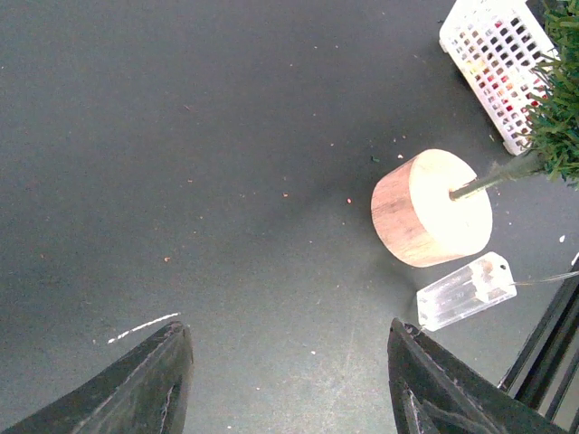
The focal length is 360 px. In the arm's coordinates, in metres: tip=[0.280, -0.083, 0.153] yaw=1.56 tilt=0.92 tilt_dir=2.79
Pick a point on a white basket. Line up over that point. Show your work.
White basket: pixel (495, 41)
Spot straight below the gripper: (196, 356)
Gap right in the picture ≈ 0.280 m
Gap up in the picture ≈ 0.335 m
Picture right, in the arm's axes = (cos(yaw), sin(yaw)) = (cos(1.56), sin(1.56)) = (0.011, 1.000)
Picture up, in the arm's axes = (-sin(yaw), cos(yaw)) = (-1.000, 0.011)
Move = gap right * picture right + gap up * picture up = 0.280 * (0.011, 1.000) + 0.335 * (-1.000, 0.011) = (-0.332, 0.284) m
Target = tip + move = (0.280, -0.083) + (-0.332, 0.284) = (-0.052, 0.201) m
Length of the move = sqrt((-0.332)^2 + 0.284^2) = 0.437 m
Lined up to begin with (within 0.02 m)? 0.437 >= 0.02, so no
